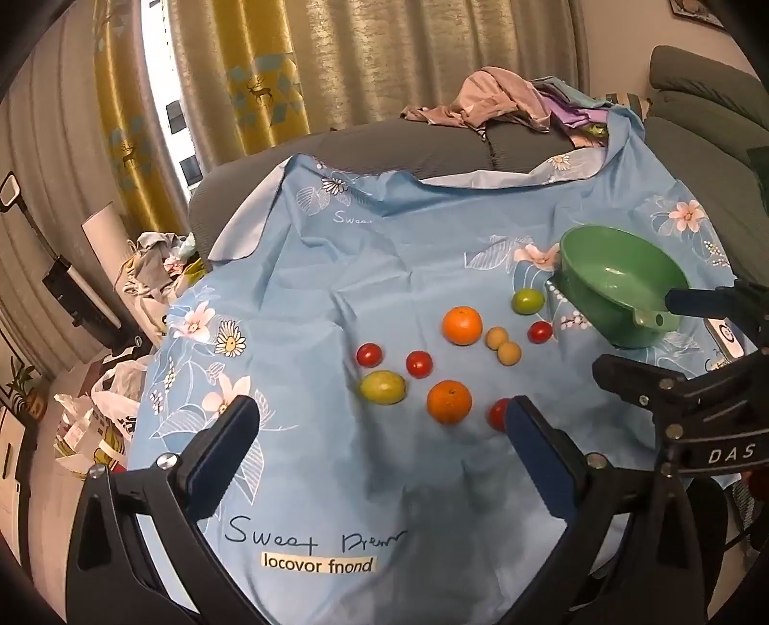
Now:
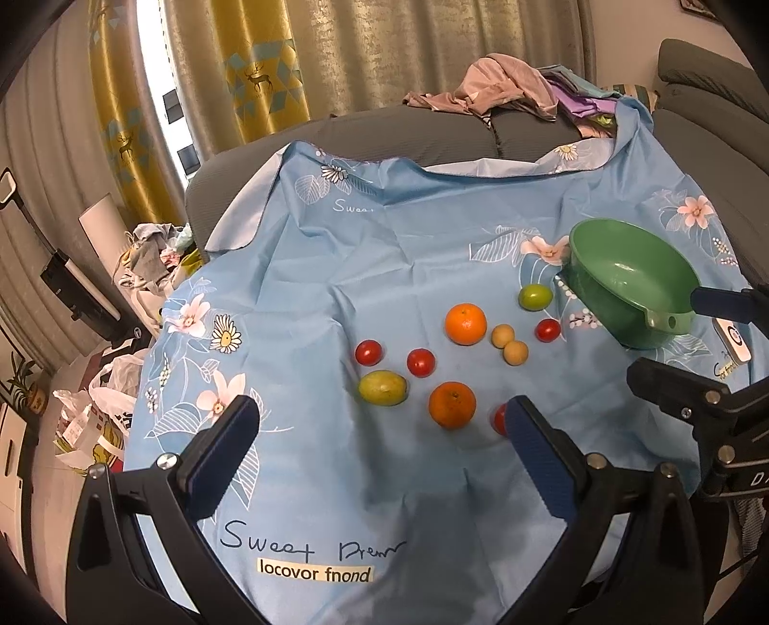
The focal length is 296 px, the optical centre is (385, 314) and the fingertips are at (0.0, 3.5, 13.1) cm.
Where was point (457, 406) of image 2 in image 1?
[453, 403]
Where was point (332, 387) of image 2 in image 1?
[334, 387]
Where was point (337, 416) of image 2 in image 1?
[339, 414]
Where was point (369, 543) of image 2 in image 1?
[371, 534]
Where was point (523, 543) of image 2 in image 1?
[523, 535]
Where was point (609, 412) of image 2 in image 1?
[595, 409]
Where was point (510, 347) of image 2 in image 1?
[504, 348]
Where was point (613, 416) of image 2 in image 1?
[603, 412]
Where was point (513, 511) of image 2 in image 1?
[512, 503]
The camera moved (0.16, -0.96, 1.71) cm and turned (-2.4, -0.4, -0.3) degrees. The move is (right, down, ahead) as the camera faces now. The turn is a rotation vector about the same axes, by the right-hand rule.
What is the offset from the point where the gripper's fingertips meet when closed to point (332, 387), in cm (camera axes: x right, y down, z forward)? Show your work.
In image 1: (334, 387)
Lens distortion: too large to triangulate
Estimated depth: about 27.2 cm
Right of the camera: about -5.1 cm
Down from the camera: about 7.0 cm
Offset = (right, down, depth) - fingertips = (-5.1, 7.0, 27.2) - (0.0, 3.5, 13.1) = (-5.1, 3.5, 14.1) cm
Between the fingers? no
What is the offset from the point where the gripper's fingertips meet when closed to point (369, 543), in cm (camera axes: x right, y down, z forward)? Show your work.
In image 1: (371, 534)
Lens distortion: too large to triangulate
Estimated depth: about 16.7 cm
Right of the camera: about -1.1 cm
Down from the camera: about 16.7 cm
Offset = (right, down, depth) - fingertips = (-1.1, 16.7, 16.7) - (0.0, 3.5, 13.1) = (-1.1, 13.2, 3.6) cm
Between the fingers? no
